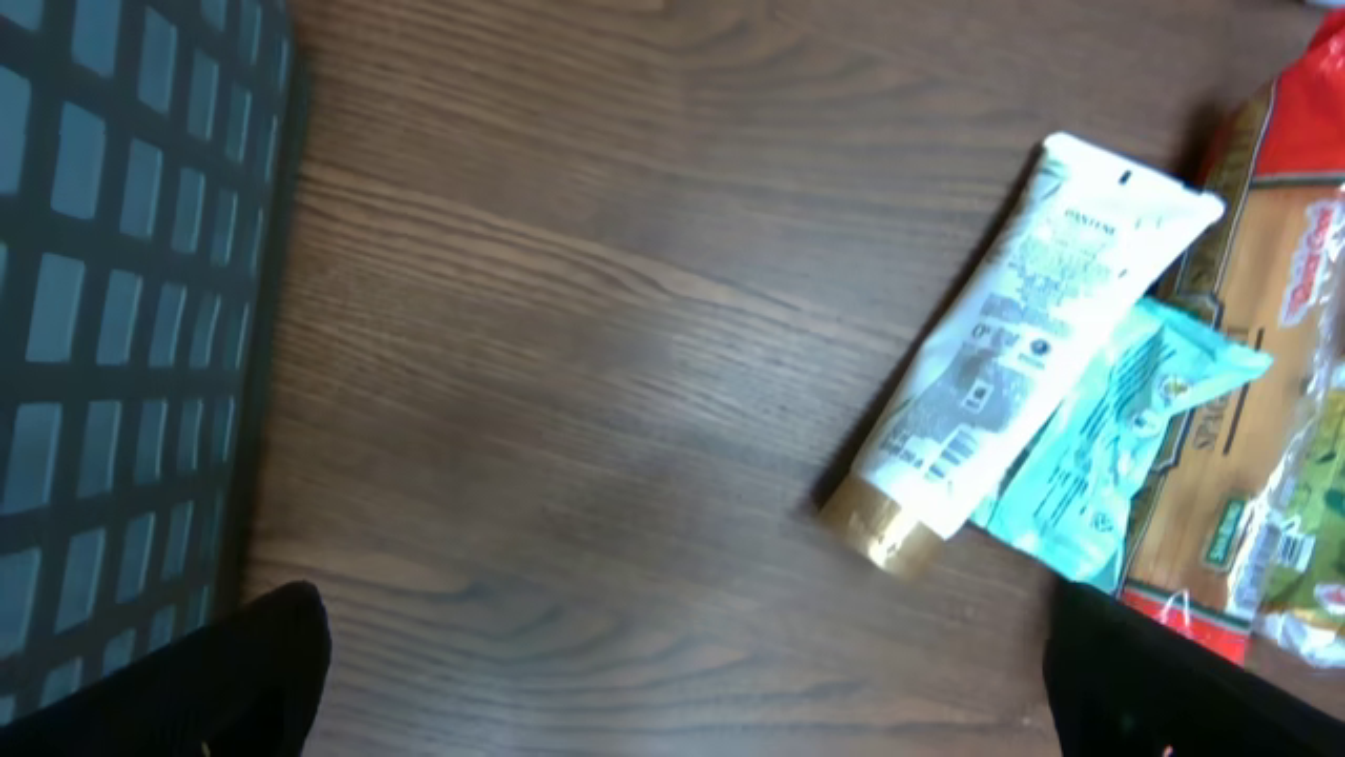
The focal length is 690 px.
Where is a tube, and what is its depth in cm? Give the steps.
Position in the image: (1108, 219)
Endpoints: (839, 534), (1141, 167)
Size in pixels = √((1141 − 839)² + (534 − 167)²) = 475 px
Real size ≈ 20.9 cm
Distance from the camera = focal length × real size / size in pixels = 690 × 20.9 / 475 = 30.4 cm
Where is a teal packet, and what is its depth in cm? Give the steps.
Position in the image: (1169, 364)
Endpoints: (1041, 558), (1201, 324)
Size in pixels = √((1201 − 1041)² + (558 − 324)²) = 283 px
Real size ≈ 11.7 cm
Distance from the camera = focal length × real size / size in pixels = 690 × 11.7 / 283 = 28.5 cm
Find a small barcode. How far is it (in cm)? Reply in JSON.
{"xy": [959, 448], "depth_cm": 27.2}
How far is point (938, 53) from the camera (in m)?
0.323
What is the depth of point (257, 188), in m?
0.262
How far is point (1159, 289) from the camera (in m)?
0.312
